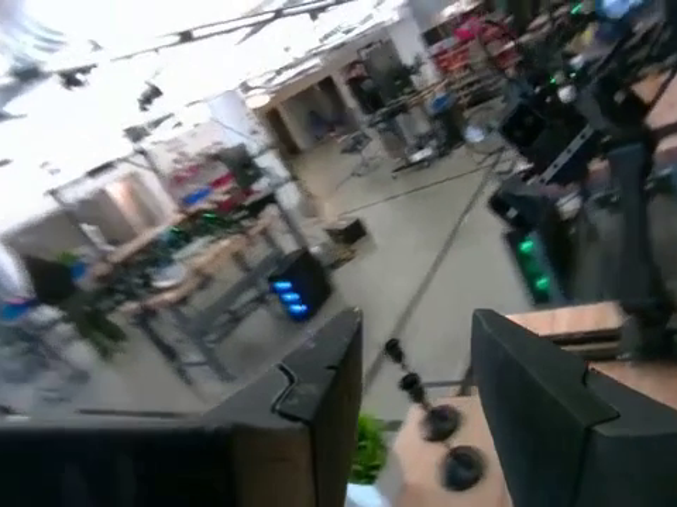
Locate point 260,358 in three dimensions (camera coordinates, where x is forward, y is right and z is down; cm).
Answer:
(359.5, -59.6, 81.3)

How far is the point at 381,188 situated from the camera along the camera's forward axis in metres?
5.818

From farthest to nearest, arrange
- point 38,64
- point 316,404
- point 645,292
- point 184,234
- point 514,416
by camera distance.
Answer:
point 184,234 > point 38,64 > point 645,292 > point 514,416 > point 316,404

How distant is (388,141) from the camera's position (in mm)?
5504

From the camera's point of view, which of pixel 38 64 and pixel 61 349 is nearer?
pixel 38 64

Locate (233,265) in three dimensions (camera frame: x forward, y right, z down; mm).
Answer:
(4102, -907, 106)

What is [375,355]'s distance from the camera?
9.391 ft

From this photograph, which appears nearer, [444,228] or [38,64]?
[38,64]

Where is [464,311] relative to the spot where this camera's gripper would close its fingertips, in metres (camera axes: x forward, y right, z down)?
(2.617, 0.751, 0.338)

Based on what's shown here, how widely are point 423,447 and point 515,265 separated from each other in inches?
72.60

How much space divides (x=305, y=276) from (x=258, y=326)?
2.169ft

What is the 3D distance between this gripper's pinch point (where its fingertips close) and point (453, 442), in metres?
0.629

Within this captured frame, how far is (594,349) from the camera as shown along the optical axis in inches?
34.06

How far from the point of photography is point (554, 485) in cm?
6.9

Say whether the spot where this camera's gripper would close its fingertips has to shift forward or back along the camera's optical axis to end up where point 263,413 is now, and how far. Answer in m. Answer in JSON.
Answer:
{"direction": "back", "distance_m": 0.046}

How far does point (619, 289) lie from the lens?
0.754 metres

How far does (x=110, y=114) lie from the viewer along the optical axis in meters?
4.057

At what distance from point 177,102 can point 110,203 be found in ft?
3.634

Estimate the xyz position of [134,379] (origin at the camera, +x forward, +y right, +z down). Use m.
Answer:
(4.300, -1.831, 1.145)

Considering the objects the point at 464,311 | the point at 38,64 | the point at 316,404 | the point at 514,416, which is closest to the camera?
the point at 316,404

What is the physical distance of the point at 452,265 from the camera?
3376 millimetres

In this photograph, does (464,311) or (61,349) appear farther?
(61,349)

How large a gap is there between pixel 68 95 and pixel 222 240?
164.3 centimetres

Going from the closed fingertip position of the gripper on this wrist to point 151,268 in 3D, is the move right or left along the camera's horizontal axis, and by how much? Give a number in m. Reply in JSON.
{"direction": "left", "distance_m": 1.464}

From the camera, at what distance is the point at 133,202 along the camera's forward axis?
13.724ft

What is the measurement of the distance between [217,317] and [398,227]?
1.944 m

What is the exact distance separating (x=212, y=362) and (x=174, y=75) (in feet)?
8.560
